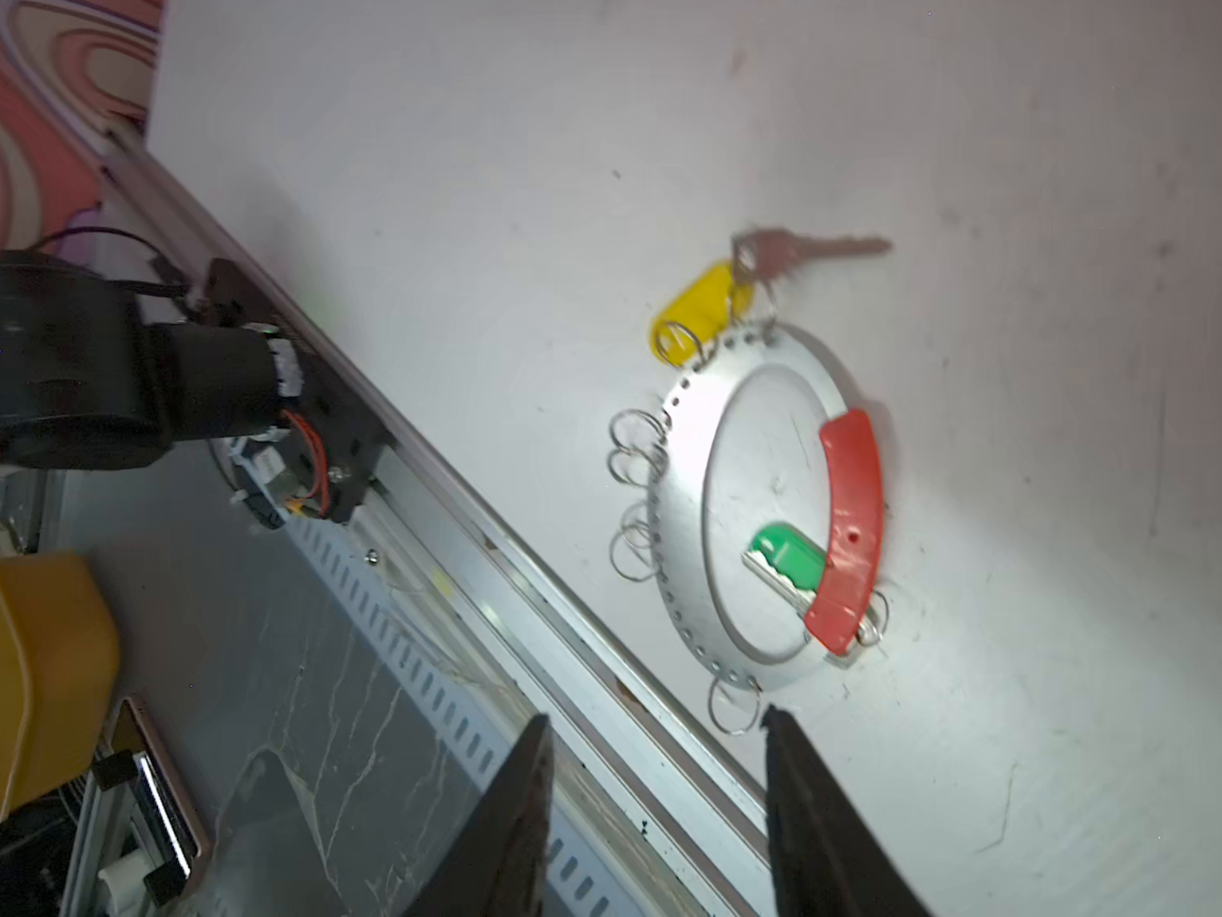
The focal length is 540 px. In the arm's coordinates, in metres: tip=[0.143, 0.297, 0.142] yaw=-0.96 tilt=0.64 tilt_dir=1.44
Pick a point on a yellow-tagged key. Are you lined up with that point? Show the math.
Yellow-tagged key: at (699, 310)
Going straight down, the gripper lands at: (803, 563)
Offset right in the picture ≈ -0.041 m
Offset up in the picture ≈ 0.092 m
Picture right, in the arm's axes = (cos(yaw), sin(yaw)) = (cos(-0.96), sin(-0.96)) = (0.574, -0.819)
Picture up, in the arm's axes = (-sin(yaw), cos(yaw)) = (0.819, 0.574)
Move = offset right * picture right + offset up * picture up = -0.041 * (0.574, -0.819) + 0.092 * (0.819, 0.574) = (0.052, 0.086) m
Goal = tip + move = (0.143, 0.297) + (0.052, 0.086) = (0.195, 0.383) m
Length of the move = sqrt(0.052^2 + 0.086^2) = 0.100 m
Lined up (within 0.02 m)? 0.100 >= 0.02, so no
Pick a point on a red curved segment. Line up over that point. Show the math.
Red curved segment: at (837, 609)
Going straight down, the gripper lands at: (803, 563)
Offset right in the picture ≈ 0.014 m
Offset up in the picture ≈ -0.013 m
Picture right, in the arm's axes = (cos(yaw), sin(yaw)) = (cos(-0.96), sin(-0.96)) = (0.574, -0.819)
Picture up, in the arm's axes = (-sin(yaw), cos(yaw)) = (0.819, 0.574)
Move = offset right * picture right + offset up * picture up = 0.014 * (0.574, -0.819) + (-0.013) * (0.819, 0.574) = (-0.003, -0.019) m
Goal = tip + move = (0.143, 0.297) + (-0.003, -0.019) = (0.140, 0.278) m
Length of the move = sqrt((-0.003)^2 + (-0.019)^2) = 0.019 m
Lined up to begin with (within 0.02 m)? 0.019 < 0.02, so yes
